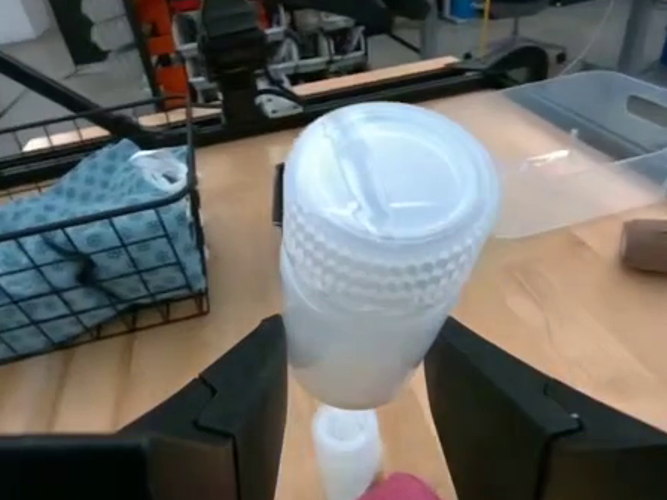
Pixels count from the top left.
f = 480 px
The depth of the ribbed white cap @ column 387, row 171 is 71 mm.
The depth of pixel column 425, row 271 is 68 mm.
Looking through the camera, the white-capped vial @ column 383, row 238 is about 65 mm away.
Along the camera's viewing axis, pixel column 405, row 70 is 768 mm out.
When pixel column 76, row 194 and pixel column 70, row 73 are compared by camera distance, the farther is pixel column 70, row 73.
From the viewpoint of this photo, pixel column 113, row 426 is 306 mm away.
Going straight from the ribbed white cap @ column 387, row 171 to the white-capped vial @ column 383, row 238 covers 12 mm.
